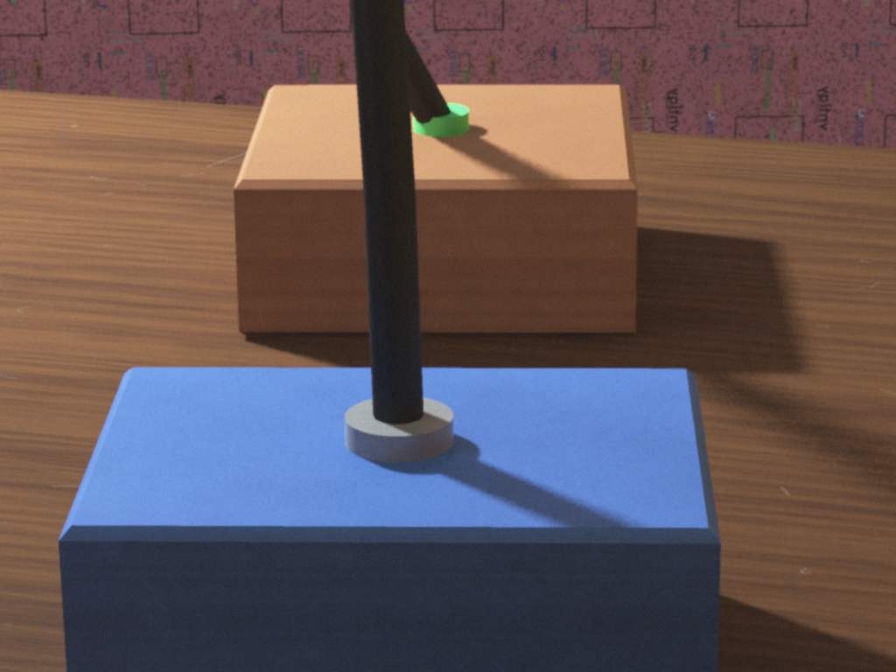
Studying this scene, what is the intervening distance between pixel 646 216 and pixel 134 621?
13.13 inches

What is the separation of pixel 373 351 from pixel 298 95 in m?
0.262

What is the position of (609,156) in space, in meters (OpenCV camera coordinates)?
(0.040, -0.044, 0.681)

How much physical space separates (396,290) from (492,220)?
187mm

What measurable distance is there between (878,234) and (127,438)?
1.029 feet

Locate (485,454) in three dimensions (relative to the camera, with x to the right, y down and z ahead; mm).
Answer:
(7, 21, 487)

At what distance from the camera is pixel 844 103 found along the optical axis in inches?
140.78

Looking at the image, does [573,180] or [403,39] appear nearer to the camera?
[403,39]

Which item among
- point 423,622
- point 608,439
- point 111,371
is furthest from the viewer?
point 111,371

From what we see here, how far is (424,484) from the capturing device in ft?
1.557

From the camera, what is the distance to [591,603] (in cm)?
45.9

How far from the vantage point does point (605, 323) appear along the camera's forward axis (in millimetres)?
673

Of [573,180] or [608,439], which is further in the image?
[573,180]

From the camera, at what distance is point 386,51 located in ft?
1.542

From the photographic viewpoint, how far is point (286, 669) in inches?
18.32

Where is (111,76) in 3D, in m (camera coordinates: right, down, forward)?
(-0.434, -0.335, 3.550)

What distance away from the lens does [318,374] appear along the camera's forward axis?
1.721 ft

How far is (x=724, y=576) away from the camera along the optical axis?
1.794 feet

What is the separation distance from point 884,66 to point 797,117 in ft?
0.423

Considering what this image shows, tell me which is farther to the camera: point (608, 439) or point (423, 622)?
point (608, 439)

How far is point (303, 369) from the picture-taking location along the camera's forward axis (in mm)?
527

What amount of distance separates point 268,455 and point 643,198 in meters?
0.315

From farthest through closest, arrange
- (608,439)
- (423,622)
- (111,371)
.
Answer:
(111,371)
(608,439)
(423,622)
